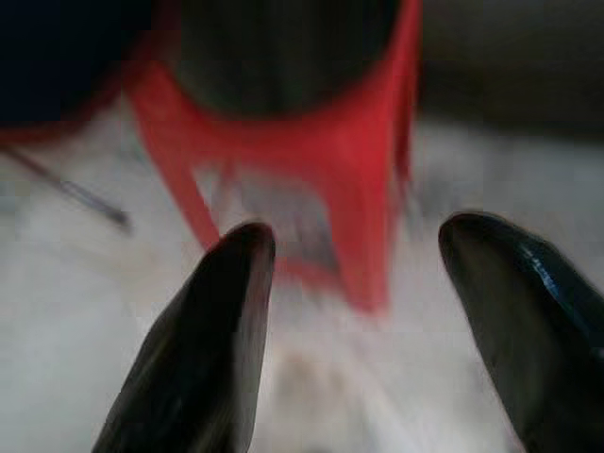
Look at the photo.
[request] Pixel (348,351) is further than the blurred red stool at pixel (364,160) by how much (inches)? Tell me briefly.
[reply] Around 13.0 inches, I think.
[request] What distance is pixel (85,193) from the camera at (inches)? Tell me briefly.
[reply] Roughly 35.3 inches.
[request] what depth is pixel (41,305) at
Give it in inches. Tell me briefly.
[reply] About 31.3 inches.
[request] Verify: pixel (162,329) has smaller depth from the camera than pixel (354,268). Yes or no?
[reply] Yes
[request] Checking: how far is pixel (404,214) from my camera right now (inches)? Tell me briefly.
[reply] The depth is 31.3 inches.
[request] Calculate the distance from pixel (348,351) to the blurred red stool at pixel (364,160). Give it in inches. Tell me briefly.
[reply] About 16.9 inches apart.
[request] Find the distance between pixel (379,263) and the camera. Give it in inches. Tell me briefly.
[reply] Estimated at 20.5 inches.
